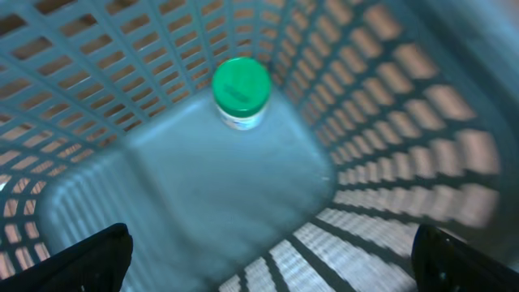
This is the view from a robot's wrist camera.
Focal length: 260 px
Vertically, in the gripper's view, how far is the green cap from the jaws' center line (metres)?
0.010 meters up.

how far do I still have to push forward to be even with the green cap
[A] 0.502 meters
[B] 0.108 meters
[C] 0.233 meters
[C]

Does aligning the hand with the green cap involve moving right?
[A] No
[B] Yes
[A]

